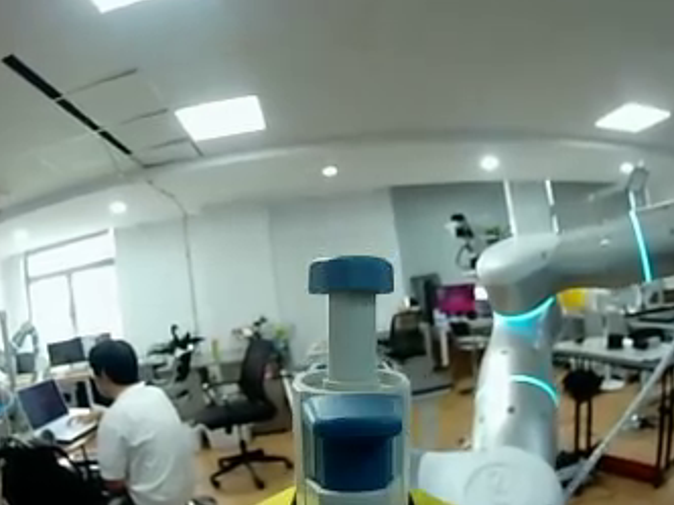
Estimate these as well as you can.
(1) From the camera's point of view, is the spot at (187, 136) or the spot at (291, 169) farther away?
Solution: the spot at (291, 169)
(2) Need the closer of the spot at (179, 108) and the spot at (628, 262) to the camera.
Solution: the spot at (628, 262)
(3) Who is nearer to the camera, the spot at (323, 7) or the spot at (407, 301)?
Solution: the spot at (323, 7)
